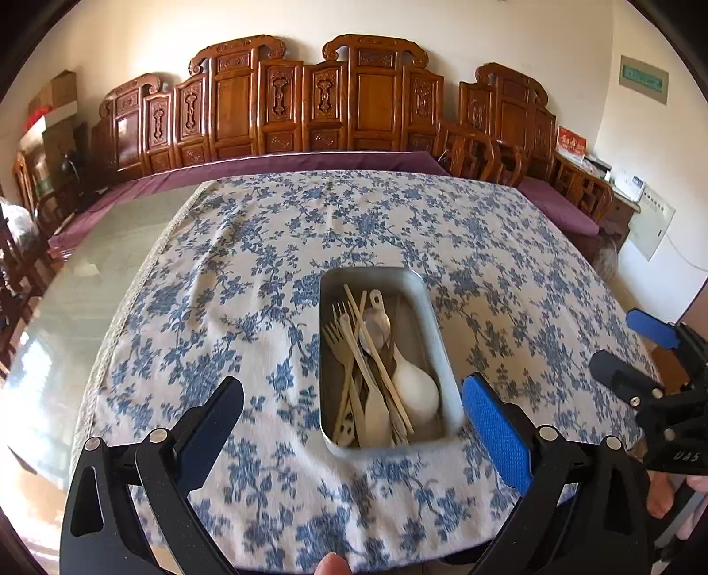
Of the spot at pixel column 313, row 332 and the tablecloth @ column 265, row 274, the lower depth value goes to the spot at pixel column 313, row 332.
The estimated distance from the tablecloth @ column 265, row 274 to the spot at pixel column 584, row 354 is 51.9 cm.
From the lens, the spot at pixel column 413, row 410 is about 24.2 cm away.
Between the spot at pixel column 584, row 354 and the spot at pixel column 269, row 434, the one that lies farther from the camera is the spot at pixel column 584, row 354.
From where the picture was taken, the spot at pixel column 316, row 318 is about 34.0 cm away.
